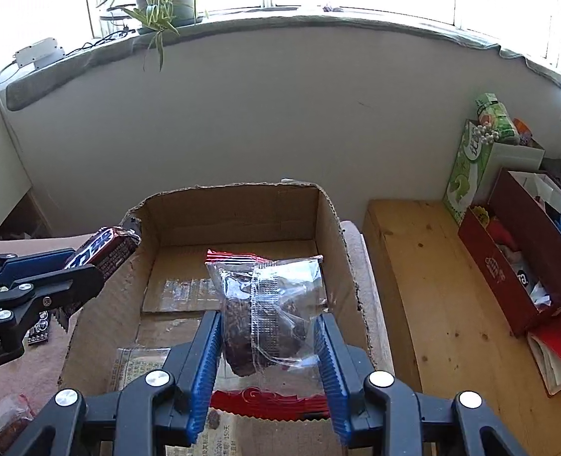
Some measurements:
**Question:** I want to know how far the cardboard box near [233, 206] is from the camera. Report lengths in cm.
**Answer:** 27.0 cm.

**Question:** Let me know whether the surface at [495, 393] is farther from the camera than 30 cm.
**Answer:** Yes.

**Question:** The cardboard box near [233, 206] and the surface at [453, 382]: distance in cm?
**Answer:** 44.5 cm.

